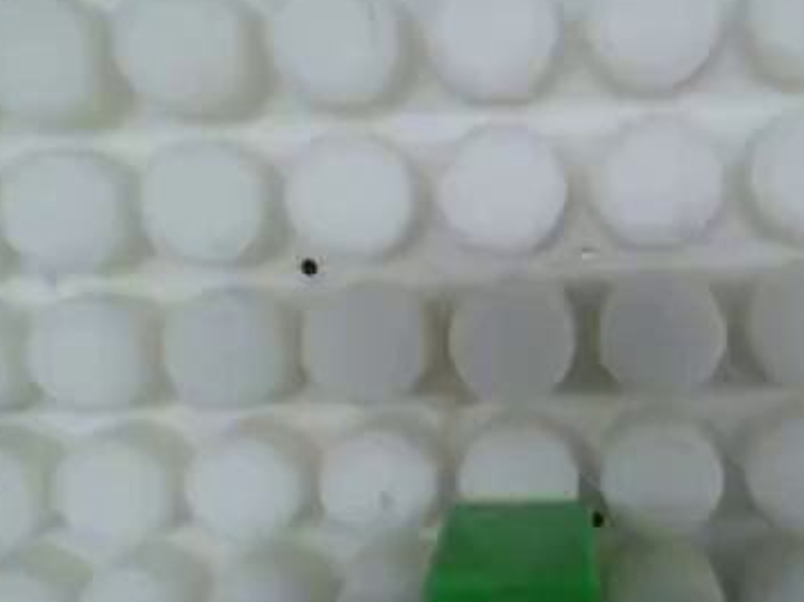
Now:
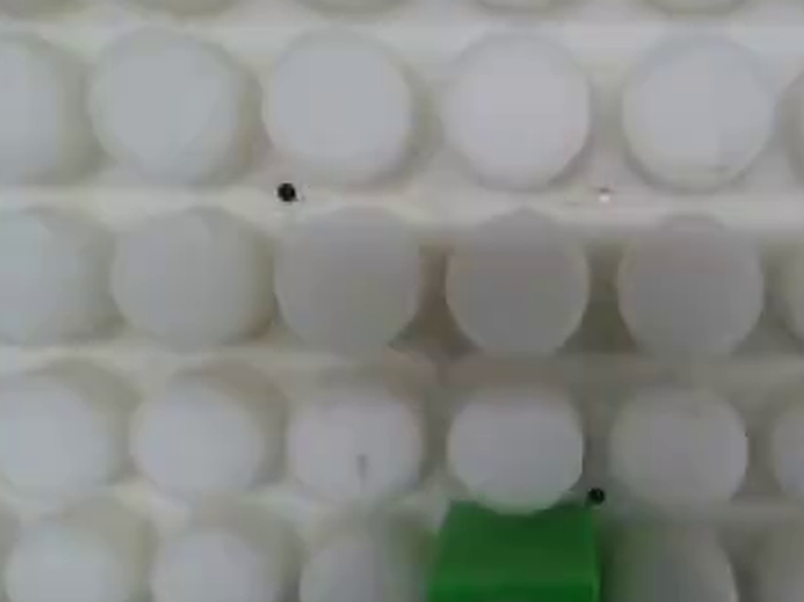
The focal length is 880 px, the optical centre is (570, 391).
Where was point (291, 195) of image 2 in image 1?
[312, 269]
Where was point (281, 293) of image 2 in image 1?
[308, 356]
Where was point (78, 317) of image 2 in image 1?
[135, 386]
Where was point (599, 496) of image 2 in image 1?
[598, 520]
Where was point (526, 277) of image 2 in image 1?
[518, 331]
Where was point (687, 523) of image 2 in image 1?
[676, 541]
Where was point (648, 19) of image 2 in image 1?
[613, 101]
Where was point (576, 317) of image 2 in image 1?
[564, 364]
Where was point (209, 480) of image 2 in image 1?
[252, 522]
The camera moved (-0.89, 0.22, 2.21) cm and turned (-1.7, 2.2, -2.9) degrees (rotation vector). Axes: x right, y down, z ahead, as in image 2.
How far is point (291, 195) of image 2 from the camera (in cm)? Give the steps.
Match in image 1: (312, 269)
Lens distortion: small
Without the rotation = (312, 269) rotated by (1.7, -2.2, 2.9) degrees = (281, 227)
Parallax in y = 227 − 195 = 32 px
Pixels from centre = 227 − 391 = -164 px
Depth = (focal length × move down − pixels from centre × move ahead) / parallax = (880 × 0.22 − (-164) × 2.21) / 32 = (193.6 − (-362.44)) / 32 = 556.04 / 32 = 17.4 cm
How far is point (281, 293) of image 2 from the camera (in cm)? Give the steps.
Match in image 1: (308, 356)
Lens distortion: small
Without the rotation = (308, 356) rotated by (1.7, -2.2, 2.9) degrees = (273, 315)
Parallax in y = 315 − 293 = 22 px
Pixels from centre = 315 − 391 = -76 px
Depth = (focal length × move down − pixels from centre × move ahead) / parallax = (880 × 0.22 − (-76) × 2.21) / 22 = (193.6 − (-167.96)) / 22 = 361.56 / 22 = 16.4 cm
